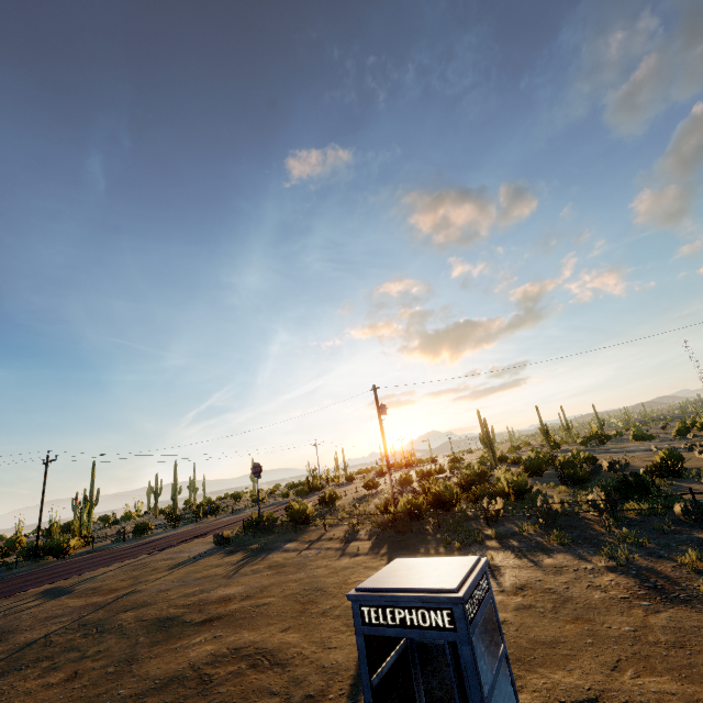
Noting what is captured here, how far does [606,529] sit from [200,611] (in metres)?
14.4

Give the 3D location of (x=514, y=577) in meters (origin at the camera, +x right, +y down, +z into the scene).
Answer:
(4.73, 6.54, 10.19)

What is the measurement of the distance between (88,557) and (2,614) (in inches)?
538

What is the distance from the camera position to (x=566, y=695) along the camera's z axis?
5305 millimetres

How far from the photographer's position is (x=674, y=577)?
8.58 metres

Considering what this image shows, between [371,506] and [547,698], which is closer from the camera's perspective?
[547,698]

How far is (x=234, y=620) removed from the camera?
400 inches

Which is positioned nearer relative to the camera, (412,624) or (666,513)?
(412,624)

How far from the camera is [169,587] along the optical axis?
1428cm

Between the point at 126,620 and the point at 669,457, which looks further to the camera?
the point at 669,457

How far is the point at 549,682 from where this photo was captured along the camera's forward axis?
18.6ft

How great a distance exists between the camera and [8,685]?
27.5ft

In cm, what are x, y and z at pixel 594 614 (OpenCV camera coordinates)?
(522, 565, 754)

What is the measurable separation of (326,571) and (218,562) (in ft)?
23.6

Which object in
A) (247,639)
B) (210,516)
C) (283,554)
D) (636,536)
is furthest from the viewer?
(210,516)

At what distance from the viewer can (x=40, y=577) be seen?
806 inches

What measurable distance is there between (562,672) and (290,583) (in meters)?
9.32

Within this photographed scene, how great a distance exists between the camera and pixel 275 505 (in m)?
45.4

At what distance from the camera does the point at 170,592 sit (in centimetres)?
1352

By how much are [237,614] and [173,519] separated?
41712mm

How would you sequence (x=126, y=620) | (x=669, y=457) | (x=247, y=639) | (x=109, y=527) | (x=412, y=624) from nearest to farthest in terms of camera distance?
(x=412, y=624) → (x=247, y=639) → (x=126, y=620) → (x=669, y=457) → (x=109, y=527)

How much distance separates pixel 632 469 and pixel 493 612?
33179 mm

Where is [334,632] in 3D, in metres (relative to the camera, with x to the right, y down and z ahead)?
(-0.41, 6.79, 8.51)
